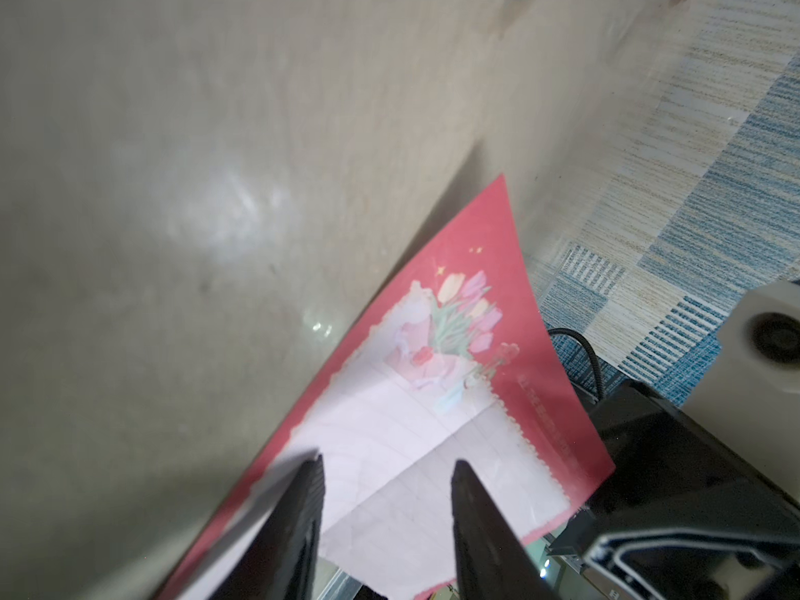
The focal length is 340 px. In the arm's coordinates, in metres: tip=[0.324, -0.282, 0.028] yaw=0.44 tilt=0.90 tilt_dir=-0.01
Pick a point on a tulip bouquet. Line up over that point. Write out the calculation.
Tulip bouquet: at (461, 314)
Going straight down, the gripper lands at: (351, 450)
Offset right in the image ≈ 0.039 m
Offset up in the image ≈ 0.028 m
Image right, in the arm's axes = (cos(yaw), sin(yaw)) = (cos(0.44), sin(0.44)) = (0.905, 0.426)
Image up, in the arm's axes = (-sin(yaw), cos(yaw)) = (-0.426, 0.905)
Move = offset right * image right + offset up * image up = 0.039 * (0.905, 0.426) + 0.028 * (-0.426, 0.905) = (0.023, 0.042) m
New position = tip + move = (0.324, -0.282) + (0.023, 0.042) = (0.347, -0.240) m
Distance to move = sqrt(0.023^2 + 0.042^2) = 0.048 m
Lined up before moving (within 0.02 m)? 0.048 >= 0.02, so no
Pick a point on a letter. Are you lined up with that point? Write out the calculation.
Letter: at (419, 411)
Going straight down, the gripper lands at: (351, 450)
Offset right in the image ≈ 0.023 m
Offset up in the image ≈ -0.003 m
Image right, in the arm's axes = (cos(yaw), sin(yaw)) = (cos(0.44), sin(0.44)) = (0.905, 0.426)
Image up, in the arm's axes = (-sin(yaw), cos(yaw)) = (-0.426, 0.905)
Move = offset right * image right + offset up * image up = 0.023 * (0.905, 0.426) + (-0.003) * (-0.426, 0.905) = (0.022, 0.007) m
New position = tip + move = (0.324, -0.282) + (0.022, 0.007) = (0.346, -0.275) m
Distance to move = sqrt(0.022^2 + 0.007^2) = 0.023 m
Lined up (within 0.02 m)? 0.023 >= 0.02, so no
